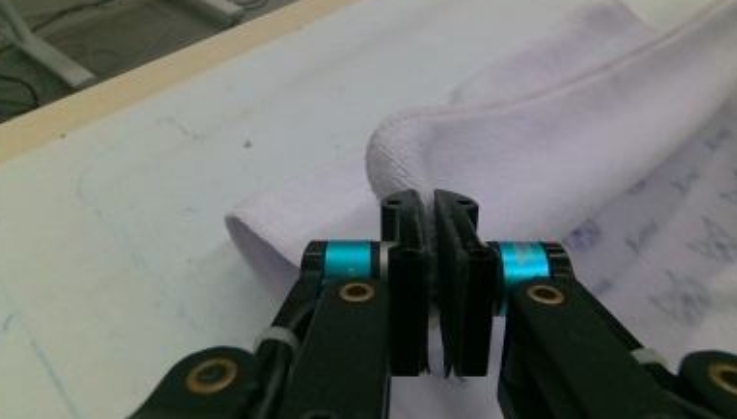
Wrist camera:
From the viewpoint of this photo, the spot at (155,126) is 0.29 m away.
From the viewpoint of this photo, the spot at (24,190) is 0.25 m away.
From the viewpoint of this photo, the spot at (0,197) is 0.25 m away.
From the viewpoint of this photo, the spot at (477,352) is 0.08 m away.
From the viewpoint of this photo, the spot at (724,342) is 0.19 m away.
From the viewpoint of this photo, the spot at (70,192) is 0.25 m away.
